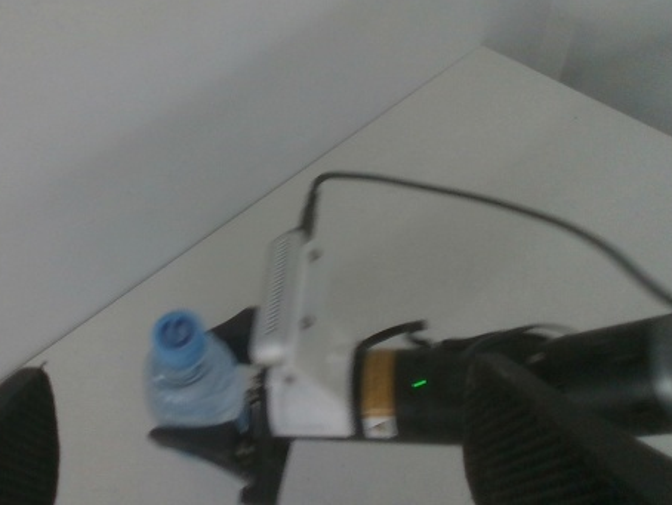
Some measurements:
Tell me how far into the scene the bottle sits, measured from the camera. Give it in meters. Roughly is fine.
About 0.41 m from the camera.
How wide is the bottle where the fingers would close on it (meters)? Roughly is fine.
Close to 0.06 m.
